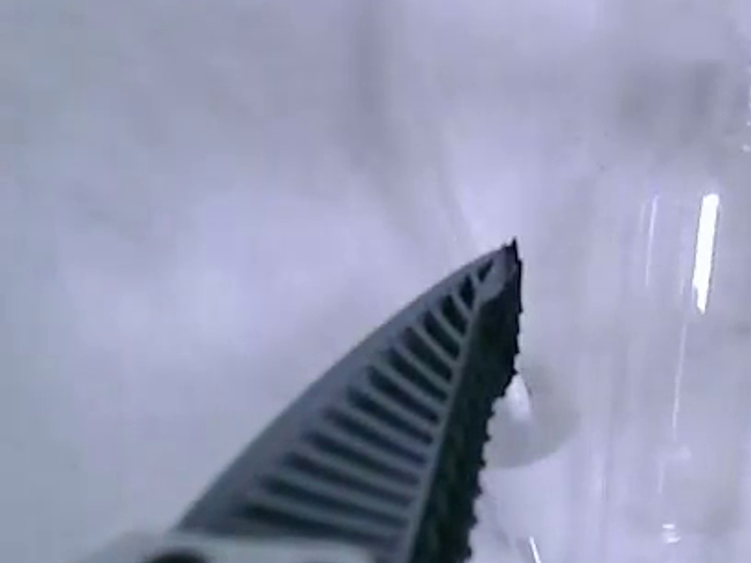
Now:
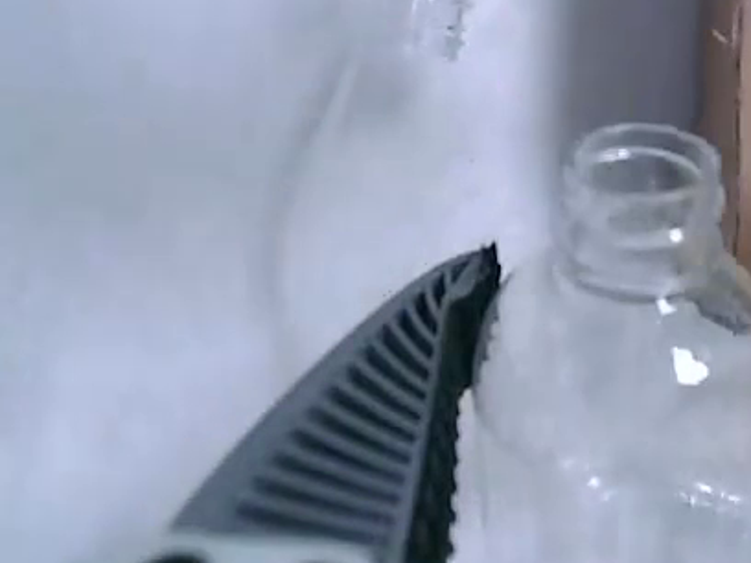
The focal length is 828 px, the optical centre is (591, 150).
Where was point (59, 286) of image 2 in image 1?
[190, 91]
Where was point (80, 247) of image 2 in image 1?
[210, 45]
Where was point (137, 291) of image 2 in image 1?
[281, 101]
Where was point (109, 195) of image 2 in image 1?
out of view
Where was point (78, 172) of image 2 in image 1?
out of view
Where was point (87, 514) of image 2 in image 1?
[239, 349]
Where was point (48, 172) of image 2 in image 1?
out of view
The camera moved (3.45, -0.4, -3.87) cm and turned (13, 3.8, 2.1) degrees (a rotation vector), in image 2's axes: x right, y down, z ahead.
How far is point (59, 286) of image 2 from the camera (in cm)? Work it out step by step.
Same point in image 1: (190, 91)
Lens distortion: small
Without the rotation = (190, 91) rotated by (-13, -3.8, -2.1) degrees = (116, 298)
Shift in x = 116 − 59 = 57 px
Pixels from centre = 116 − 591 = -475 px
Depth = (focal length × move right − pixels from centre × move ahead) ÷ shift = (828 × 3.45 − (-475) × (-3.87)) ÷ 57 = (2856.6 − 1838.25) ÷ 57 = 1018.35 ÷ 57 = 17.9 cm
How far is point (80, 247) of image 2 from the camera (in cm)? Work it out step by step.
Same point in image 1: (210, 45)
Lens distortion: small
Without the rotation = (210, 45) rotated by (-13, -3.8, -2.1) degrees = (141, 249)
Shift in x = 141 − 80 = 61 px
Pixels from centre = 141 − 591 = -450 px
Depth = (focal length × move right − pixels from centre × move ahead) ÷ shift = (828 × 3.45 − (-450) × (-3.87)) ÷ 61 = (2856.6 − 1741.5) ÷ 61 = 1115.1 ÷ 61 = 18.3 cm
